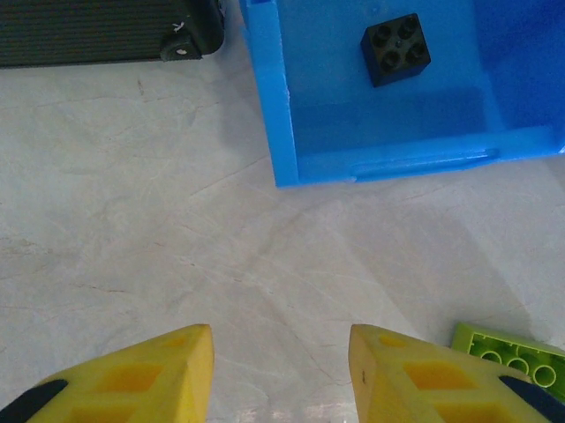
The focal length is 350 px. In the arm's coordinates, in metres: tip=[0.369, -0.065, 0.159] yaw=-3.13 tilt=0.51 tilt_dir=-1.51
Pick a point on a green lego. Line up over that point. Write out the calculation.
Green lego: at (540, 360)
Going straight down, the gripper lands at: (285, 277)
Offset right in the image ≈ 0.153 m
Offset up in the image ≈ -0.049 m
Image right, in the arm's axes = (cos(yaw), sin(yaw)) = (cos(-3.13), sin(-3.13)) = (-1.000, -0.012)
Image up, in the arm's axes = (-sin(yaw), cos(yaw)) = (0.012, -1.000)
Move = offset right · image right + offset up · image up = 0.153 · (-1.000, -0.012) + (-0.049) · (0.012, -1.000) = (-0.154, 0.047) m
New position = tip + move = (0.369, -0.065) + (-0.154, 0.047) = (0.215, -0.018) m
Distance to move = √((-0.154)² + 0.047²) = 0.161 m
Already lined up (within 0.02 m)? 0.161 ≥ 0.02, so no
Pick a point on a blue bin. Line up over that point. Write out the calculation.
Blue bin: at (485, 105)
Going straight down, the gripper lands at: (285, 277)
Offset right in the image ≈ 0.131 m
Offset up in the image ≈ 0.109 m
Image right, in the arm's axes = (cos(yaw), sin(yaw)) = (cos(-3.13), sin(-3.13)) = (-1.000, -0.012)
Image up, in the arm's axes = (-sin(yaw), cos(yaw)) = (0.012, -1.000)
Move = offset right · image right + offset up · image up = 0.131 · (-1.000, -0.012) + 0.109 · (0.012, -1.000) = (-0.130, -0.111) m
New position = tip + move = (0.369, -0.065) + (-0.130, -0.111) = (0.239, -0.176) m
Distance to move = √((-0.130)² + (-0.111)²) = 0.171 m
Already lined up (within 0.02 m)? 0.171 ≥ 0.02, so no
